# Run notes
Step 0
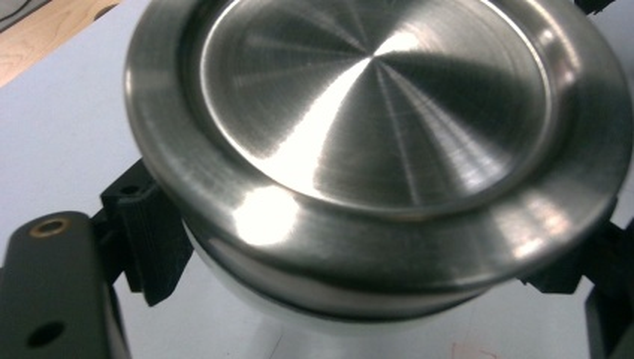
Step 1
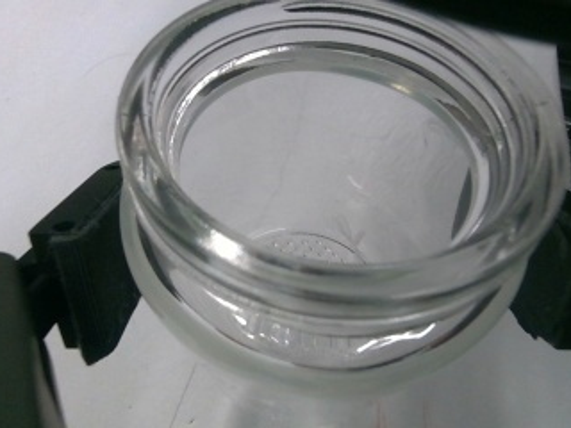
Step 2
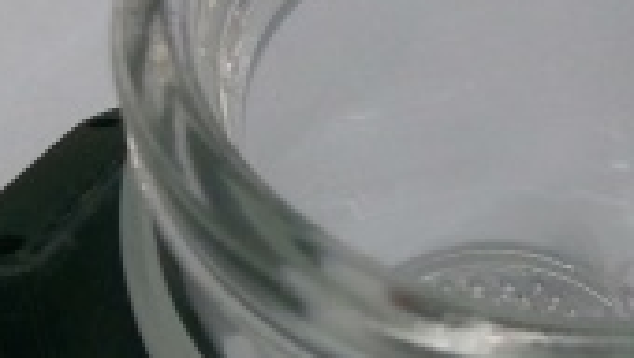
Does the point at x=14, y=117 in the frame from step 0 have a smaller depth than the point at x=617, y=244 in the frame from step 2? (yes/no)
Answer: No
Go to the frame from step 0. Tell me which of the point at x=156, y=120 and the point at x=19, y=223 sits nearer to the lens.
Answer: point at x=156, y=120
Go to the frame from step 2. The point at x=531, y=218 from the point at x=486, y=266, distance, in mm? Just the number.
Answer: 15
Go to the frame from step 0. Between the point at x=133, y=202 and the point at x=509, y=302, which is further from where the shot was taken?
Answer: point at x=509, y=302
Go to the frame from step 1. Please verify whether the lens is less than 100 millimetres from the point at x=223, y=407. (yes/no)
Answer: No
